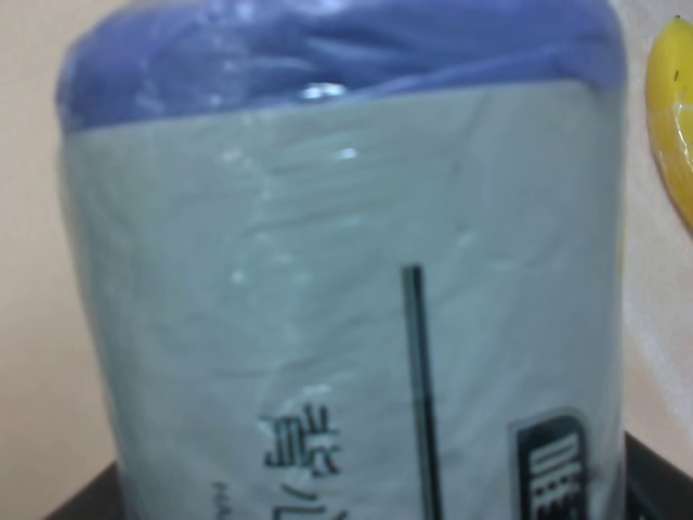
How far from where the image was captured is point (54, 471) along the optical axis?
12.76 inches

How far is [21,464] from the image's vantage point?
0.324 m

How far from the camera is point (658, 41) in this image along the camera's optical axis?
16.90 inches

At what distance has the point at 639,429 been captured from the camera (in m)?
0.354

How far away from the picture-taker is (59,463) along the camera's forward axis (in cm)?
32.6

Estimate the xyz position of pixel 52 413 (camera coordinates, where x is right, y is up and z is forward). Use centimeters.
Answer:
(-14.8, -7.6, 33.4)

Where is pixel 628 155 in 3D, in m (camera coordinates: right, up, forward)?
(0.177, 0.067, 0.421)

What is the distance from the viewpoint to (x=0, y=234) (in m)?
0.364

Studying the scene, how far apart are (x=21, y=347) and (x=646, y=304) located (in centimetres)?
34.3

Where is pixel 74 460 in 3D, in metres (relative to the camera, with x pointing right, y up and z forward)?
(-0.135, -0.098, 0.327)

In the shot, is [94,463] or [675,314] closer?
[94,463]

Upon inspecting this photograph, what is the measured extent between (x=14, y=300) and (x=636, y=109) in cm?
38.6

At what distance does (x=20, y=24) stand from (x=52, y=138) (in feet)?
0.282

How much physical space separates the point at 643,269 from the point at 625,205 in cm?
4.2

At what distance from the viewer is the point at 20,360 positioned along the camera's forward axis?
0.342 metres

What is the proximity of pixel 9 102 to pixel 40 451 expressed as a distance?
0.205 metres

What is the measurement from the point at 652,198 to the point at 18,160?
37.8cm

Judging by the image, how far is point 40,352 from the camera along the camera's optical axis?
34.4 centimetres

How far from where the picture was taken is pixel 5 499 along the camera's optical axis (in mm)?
317

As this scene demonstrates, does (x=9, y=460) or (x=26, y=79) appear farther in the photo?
(x=26, y=79)

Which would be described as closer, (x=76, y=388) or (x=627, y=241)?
(x=76, y=388)
